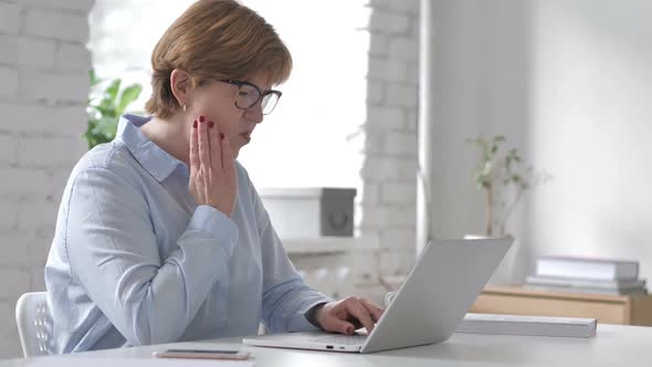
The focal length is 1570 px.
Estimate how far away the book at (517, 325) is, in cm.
317.3
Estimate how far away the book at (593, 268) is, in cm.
505.1
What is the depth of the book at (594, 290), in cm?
504.0
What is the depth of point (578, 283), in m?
5.044
